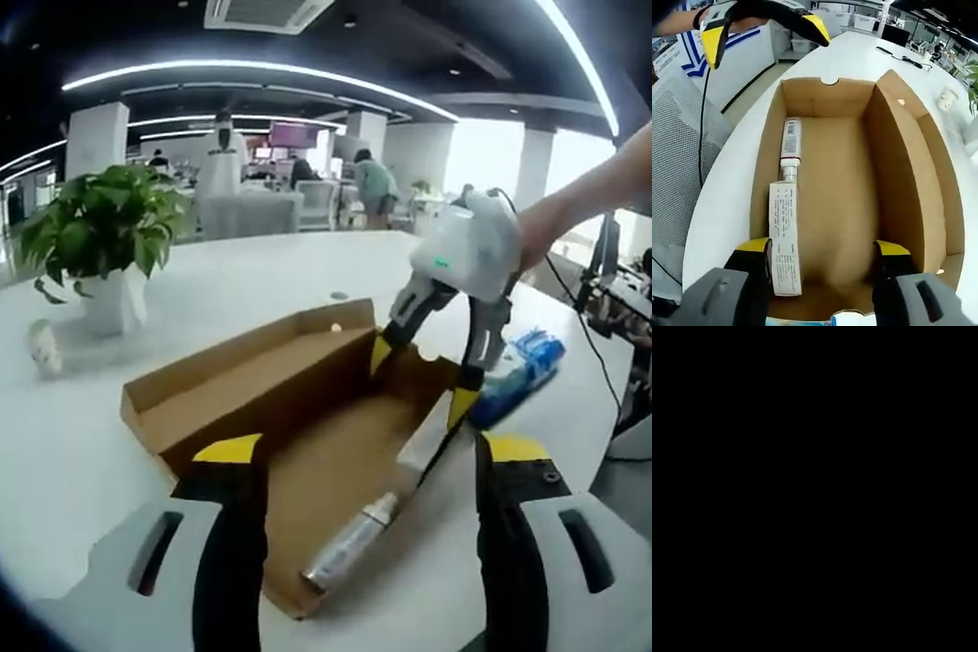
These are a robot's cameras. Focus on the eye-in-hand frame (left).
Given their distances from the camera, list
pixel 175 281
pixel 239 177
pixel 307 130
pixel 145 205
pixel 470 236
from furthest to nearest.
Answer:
pixel 307 130
pixel 239 177
pixel 175 281
pixel 145 205
pixel 470 236

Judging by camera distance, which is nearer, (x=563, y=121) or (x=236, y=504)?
(x=236, y=504)

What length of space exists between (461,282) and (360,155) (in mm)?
3846

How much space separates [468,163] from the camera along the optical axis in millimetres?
4443

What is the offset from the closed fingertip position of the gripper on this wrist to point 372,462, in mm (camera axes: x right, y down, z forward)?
(32, 101, 156)

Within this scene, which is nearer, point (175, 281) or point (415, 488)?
point (415, 488)

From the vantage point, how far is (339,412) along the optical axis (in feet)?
1.133

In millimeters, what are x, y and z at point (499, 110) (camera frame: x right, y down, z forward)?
(3046, -4004, 3463)

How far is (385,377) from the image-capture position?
1.234 feet

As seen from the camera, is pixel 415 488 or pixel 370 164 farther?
pixel 370 164

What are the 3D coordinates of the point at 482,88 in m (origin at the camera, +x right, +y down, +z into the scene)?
(2.259, -3.660, 2.779)

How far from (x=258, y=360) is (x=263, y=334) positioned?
4.5cm

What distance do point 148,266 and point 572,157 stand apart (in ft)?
17.891

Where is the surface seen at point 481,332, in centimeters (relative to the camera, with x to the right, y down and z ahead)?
(13.0, 0.6, 21.7)

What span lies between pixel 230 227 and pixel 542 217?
1154mm

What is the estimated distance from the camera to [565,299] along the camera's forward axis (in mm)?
1812

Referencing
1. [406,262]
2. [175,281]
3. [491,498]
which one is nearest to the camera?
[491,498]

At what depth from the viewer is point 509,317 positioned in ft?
0.673

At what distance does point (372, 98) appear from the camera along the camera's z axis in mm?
4331

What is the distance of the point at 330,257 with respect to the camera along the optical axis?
2.917ft

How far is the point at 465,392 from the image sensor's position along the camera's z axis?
0.748 ft

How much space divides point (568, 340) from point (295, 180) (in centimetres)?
295.9

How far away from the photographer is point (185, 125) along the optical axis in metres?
4.666

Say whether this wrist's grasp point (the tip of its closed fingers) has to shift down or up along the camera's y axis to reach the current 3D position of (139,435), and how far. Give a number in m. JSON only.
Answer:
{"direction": "down", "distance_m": 0.039}

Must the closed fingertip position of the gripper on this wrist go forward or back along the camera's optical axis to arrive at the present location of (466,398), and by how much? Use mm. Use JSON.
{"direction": "forward", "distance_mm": 102}

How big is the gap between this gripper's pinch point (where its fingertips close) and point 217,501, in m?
0.076

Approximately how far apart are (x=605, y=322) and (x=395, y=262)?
72.7cm
